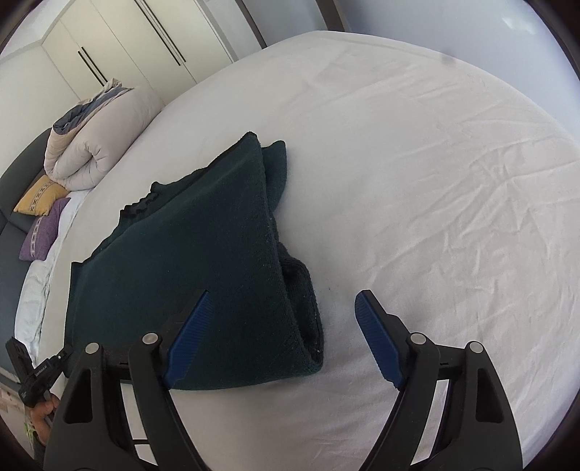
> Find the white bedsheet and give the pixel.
column 417, row 163
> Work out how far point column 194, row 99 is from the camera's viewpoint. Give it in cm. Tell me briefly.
83.7 cm, roughly.
